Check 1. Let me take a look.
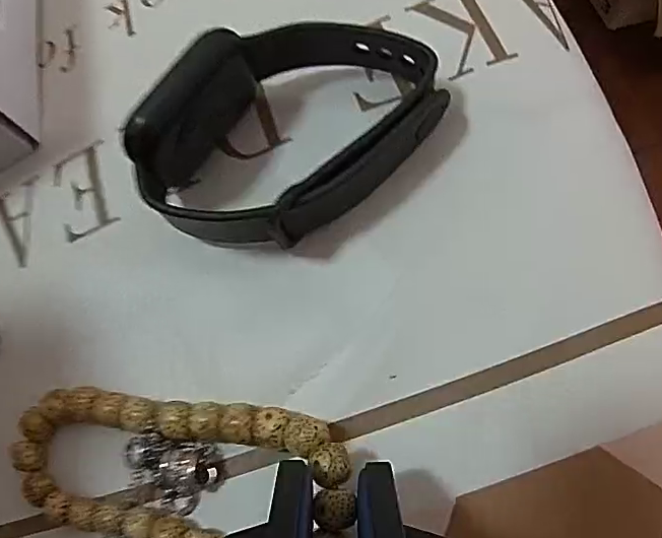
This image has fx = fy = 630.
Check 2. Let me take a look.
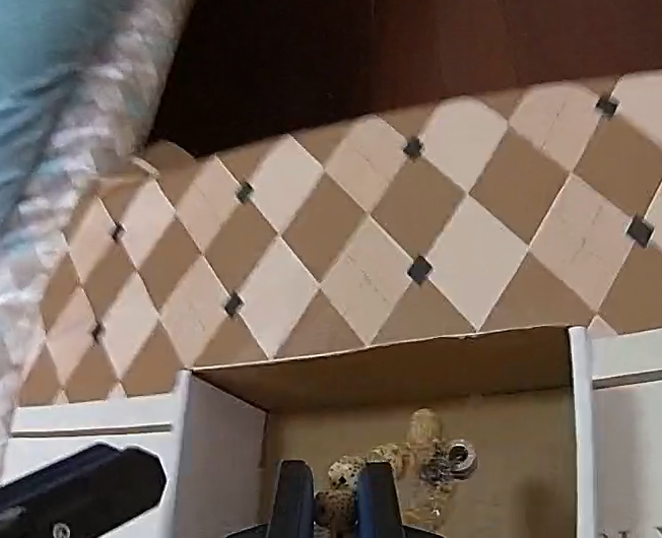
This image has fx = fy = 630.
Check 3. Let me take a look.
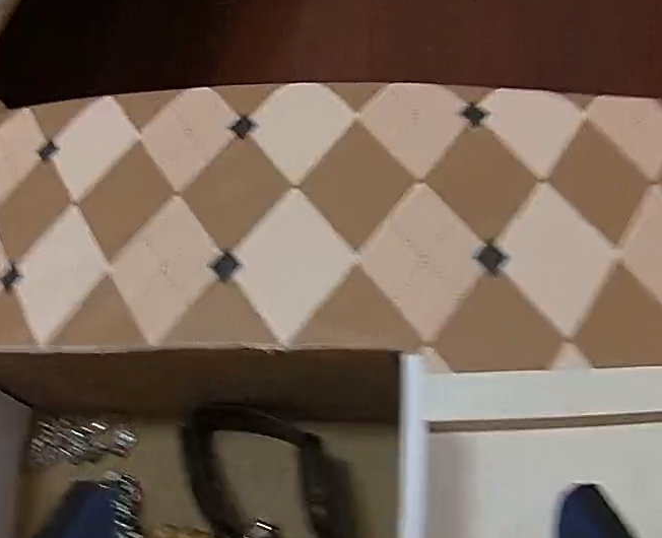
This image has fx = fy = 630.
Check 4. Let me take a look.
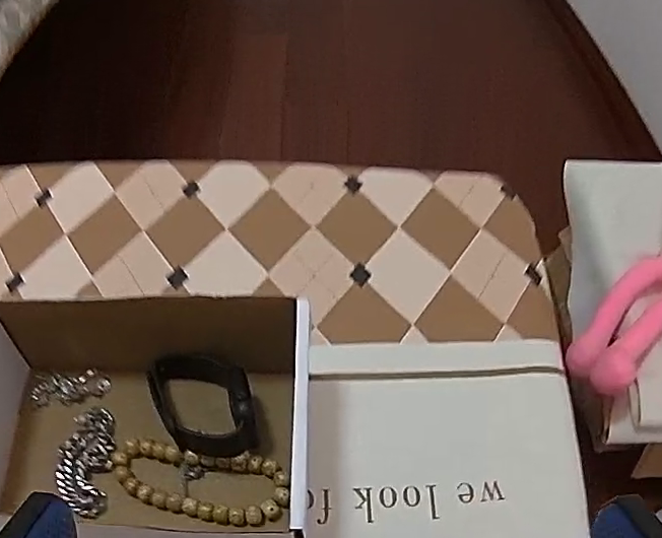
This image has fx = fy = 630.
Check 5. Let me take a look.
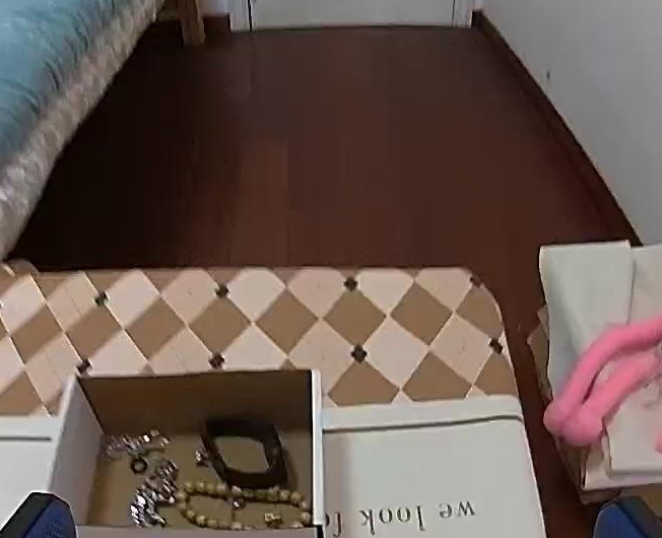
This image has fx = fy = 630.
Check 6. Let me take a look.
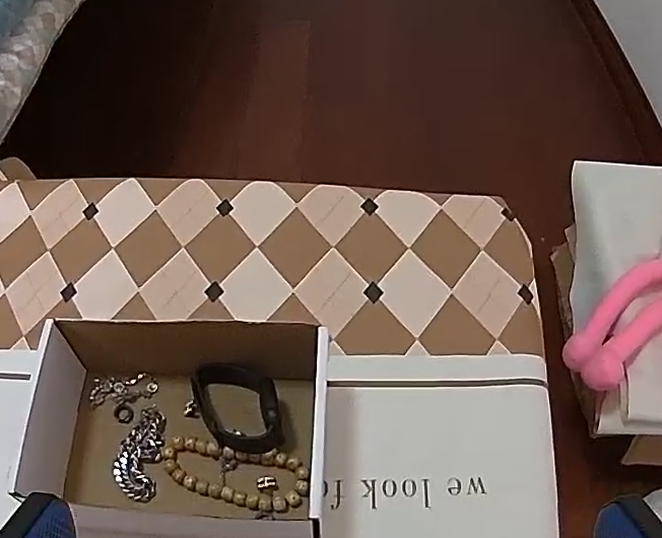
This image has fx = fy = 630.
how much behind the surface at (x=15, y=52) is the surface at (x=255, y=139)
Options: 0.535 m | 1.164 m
0.535 m
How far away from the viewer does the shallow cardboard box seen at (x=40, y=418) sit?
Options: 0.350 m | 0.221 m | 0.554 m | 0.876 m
0.350 m
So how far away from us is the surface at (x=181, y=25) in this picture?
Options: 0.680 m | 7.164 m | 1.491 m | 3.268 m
1.491 m
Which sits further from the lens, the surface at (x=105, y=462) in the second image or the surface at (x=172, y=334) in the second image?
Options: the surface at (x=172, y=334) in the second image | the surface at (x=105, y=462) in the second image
the surface at (x=172, y=334) in the second image
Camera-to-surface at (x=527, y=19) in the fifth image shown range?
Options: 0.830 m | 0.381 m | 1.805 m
1.805 m
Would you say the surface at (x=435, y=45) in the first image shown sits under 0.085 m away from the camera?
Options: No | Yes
No
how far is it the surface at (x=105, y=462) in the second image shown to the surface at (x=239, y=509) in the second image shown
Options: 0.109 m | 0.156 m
0.156 m
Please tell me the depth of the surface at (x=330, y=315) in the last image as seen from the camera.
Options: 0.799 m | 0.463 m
0.463 m
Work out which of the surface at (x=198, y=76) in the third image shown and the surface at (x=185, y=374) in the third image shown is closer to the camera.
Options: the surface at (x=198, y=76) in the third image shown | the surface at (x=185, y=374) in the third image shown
the surface at (x=185, y=374) in the third image shown
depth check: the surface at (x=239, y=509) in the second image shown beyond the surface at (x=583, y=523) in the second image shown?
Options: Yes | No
Yes
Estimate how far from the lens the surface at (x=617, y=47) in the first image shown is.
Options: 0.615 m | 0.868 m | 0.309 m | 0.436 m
0.615 m
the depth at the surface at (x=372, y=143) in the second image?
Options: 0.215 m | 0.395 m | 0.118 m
0.395 m
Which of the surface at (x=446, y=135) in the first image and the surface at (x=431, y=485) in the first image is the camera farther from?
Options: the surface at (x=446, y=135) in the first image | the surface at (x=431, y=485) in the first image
the surface at (x=446, y=135) in the first image
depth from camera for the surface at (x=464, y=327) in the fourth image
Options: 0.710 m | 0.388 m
0.388 m
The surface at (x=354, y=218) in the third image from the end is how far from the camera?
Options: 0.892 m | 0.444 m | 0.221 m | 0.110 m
0.444 m
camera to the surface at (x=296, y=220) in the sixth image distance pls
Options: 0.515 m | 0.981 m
0.515 m
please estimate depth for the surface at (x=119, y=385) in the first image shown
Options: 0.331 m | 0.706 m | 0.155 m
0.155 m
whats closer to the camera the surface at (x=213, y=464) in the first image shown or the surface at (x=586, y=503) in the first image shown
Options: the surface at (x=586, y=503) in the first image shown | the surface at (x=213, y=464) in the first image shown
the surface at (x=586, y=503) in the first image shown
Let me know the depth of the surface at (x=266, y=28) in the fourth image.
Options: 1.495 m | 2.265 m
1.495 m
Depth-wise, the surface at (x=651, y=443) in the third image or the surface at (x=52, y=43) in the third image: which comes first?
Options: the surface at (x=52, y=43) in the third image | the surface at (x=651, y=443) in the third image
the surface at (x=651, y=443) in the third image
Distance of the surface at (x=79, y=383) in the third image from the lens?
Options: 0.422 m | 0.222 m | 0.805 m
0.222 m
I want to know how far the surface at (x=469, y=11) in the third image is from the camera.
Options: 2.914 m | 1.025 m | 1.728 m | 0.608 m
1.025 m
